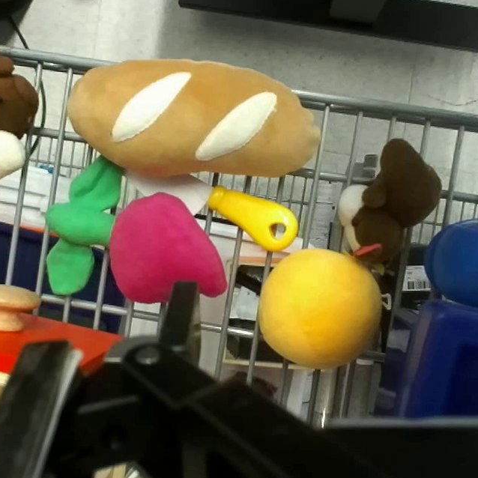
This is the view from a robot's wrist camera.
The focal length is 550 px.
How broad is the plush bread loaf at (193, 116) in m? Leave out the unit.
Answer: 0.059
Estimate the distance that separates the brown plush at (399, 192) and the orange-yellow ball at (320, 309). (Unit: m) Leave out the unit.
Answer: 0.076
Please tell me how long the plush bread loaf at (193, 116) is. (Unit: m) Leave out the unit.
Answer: 0.136
